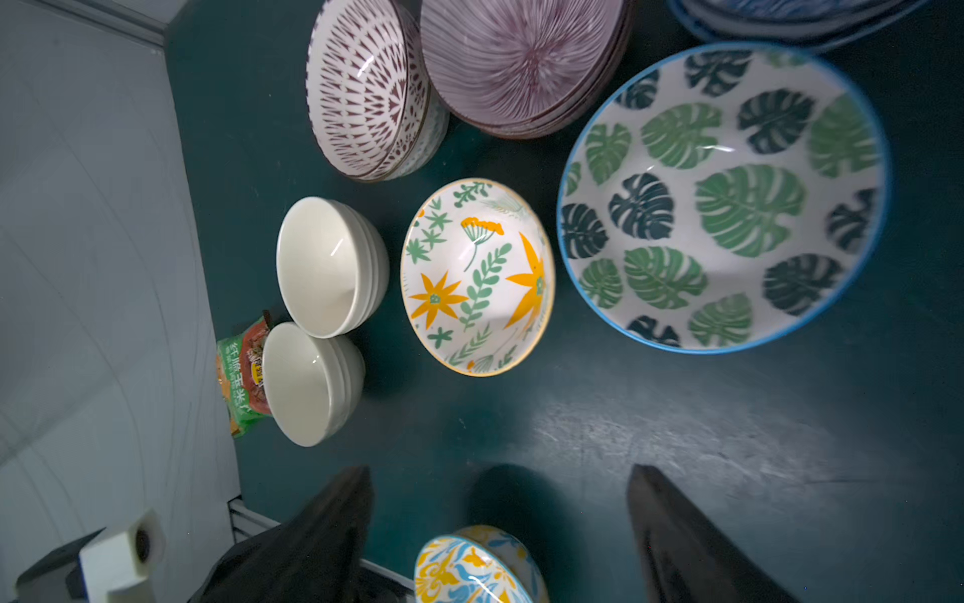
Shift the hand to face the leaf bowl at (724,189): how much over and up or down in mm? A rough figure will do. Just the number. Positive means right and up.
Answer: [130, 54]
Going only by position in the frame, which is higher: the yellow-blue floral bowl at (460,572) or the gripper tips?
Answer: the gripper tips
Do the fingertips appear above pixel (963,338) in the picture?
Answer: no
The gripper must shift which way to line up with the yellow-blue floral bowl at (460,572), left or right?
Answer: left
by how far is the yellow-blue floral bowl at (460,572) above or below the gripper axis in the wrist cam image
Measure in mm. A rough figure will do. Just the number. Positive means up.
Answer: -242
